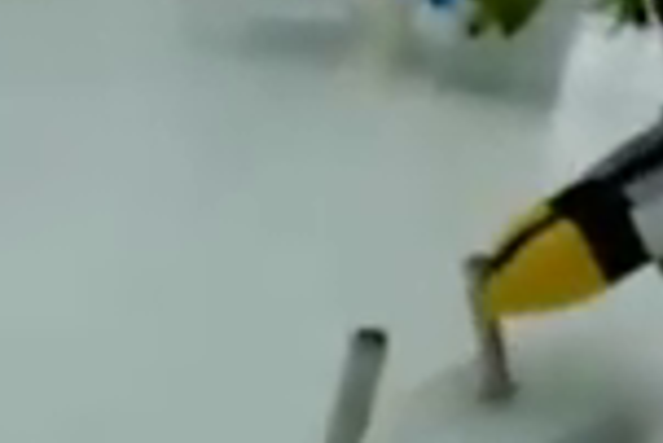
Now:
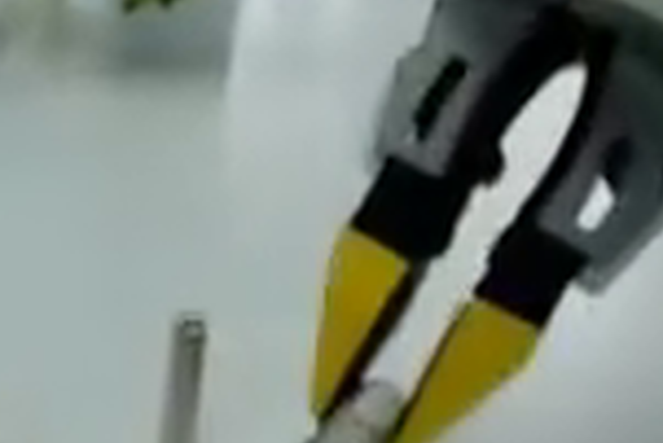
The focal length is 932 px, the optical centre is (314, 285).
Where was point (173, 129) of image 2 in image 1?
[504, 146]
